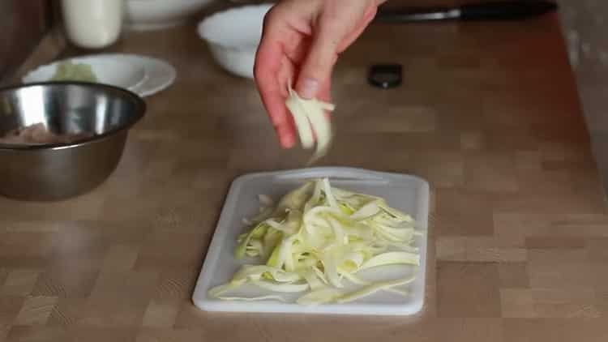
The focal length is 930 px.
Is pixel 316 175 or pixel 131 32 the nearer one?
pixel 316 175

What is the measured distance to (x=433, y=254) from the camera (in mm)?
1121

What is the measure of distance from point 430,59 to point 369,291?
0.78 m

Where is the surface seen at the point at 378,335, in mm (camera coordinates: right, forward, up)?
(78, 981, -173)

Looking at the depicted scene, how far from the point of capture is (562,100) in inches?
59.7

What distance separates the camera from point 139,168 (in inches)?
54.2

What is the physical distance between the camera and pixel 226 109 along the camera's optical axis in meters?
1.57

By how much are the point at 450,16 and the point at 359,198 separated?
0.81m

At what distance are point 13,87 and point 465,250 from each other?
73cm

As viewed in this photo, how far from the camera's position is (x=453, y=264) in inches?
43.3

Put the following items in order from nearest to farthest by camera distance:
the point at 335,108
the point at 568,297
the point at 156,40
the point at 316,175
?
the point at 568,297, the point at 316,175, the point at 335,108, the point at 156,40

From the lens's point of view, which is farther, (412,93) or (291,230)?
(412,93)

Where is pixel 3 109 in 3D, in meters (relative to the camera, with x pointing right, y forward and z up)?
(-0.45, 1.41, 0.09)

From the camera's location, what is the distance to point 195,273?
3.64 feet

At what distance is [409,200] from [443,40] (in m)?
0.65

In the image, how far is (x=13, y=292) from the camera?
3.57 feet

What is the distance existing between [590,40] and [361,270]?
4.48 ft

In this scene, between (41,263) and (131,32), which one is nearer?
(41,263)

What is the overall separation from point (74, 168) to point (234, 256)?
0.27 metres

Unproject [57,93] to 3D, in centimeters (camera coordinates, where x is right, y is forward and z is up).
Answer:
(-38, 144, 12)

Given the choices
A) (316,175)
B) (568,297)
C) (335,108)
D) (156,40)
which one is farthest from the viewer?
(156,40)

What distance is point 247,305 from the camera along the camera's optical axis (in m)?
1.03

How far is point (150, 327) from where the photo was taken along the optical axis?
40.0 inches
